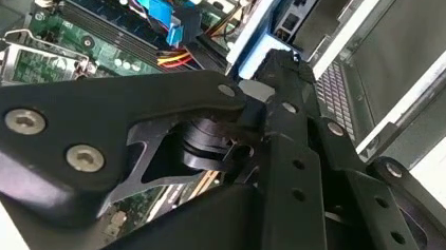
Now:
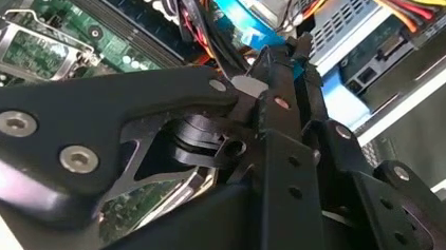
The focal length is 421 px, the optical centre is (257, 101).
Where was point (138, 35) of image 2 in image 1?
[124, 37]
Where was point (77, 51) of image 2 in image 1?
[74, 61]
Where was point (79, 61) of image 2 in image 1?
[78, 71]
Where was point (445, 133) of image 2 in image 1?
[408, 77]
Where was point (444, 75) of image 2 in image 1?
[363, 9]
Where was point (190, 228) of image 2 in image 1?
on the gripper
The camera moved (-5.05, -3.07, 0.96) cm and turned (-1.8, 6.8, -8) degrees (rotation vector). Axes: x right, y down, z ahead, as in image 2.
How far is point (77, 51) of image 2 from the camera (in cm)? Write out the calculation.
Same point in image 1: (74, 61)
Lens distortion: small
Without the rotation = (74, 61) rotated by (1.8, -6.8, 8) degrees = (19, 14)
Disparity in x = 19 - 77 = -58 px
Pixels from centre = 19 - 257 = -238 px
Depth = (focal length * move right - pixels from centre * move ahead) / disparity = (421 * (-5.05) - (-238) * 0.96) / (-58) = (-2126.05 - (-228.48)) / (-58) = -1897.57 / (-58) = 32.7 cm
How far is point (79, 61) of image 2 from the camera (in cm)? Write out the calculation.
Same point in image 1: (78, 71)
Lens distortion: small
Without the rotation = (78, 71) rotated by (1.8, -6.8, 8) degrees = (22, 26)
Disparity in x = 22 - 79 = -57 px
Pixels from centre = 22 - 257 = -235 px
Depth = (focal length * move right - pixels from centre * move ahead) / disparity = (421 * (-5.05) - (-235) * 0.96) / (-57) = (-2126.05 - (-225.6)) / (-57) = -1900.45 / (-57) = 33.3 cm
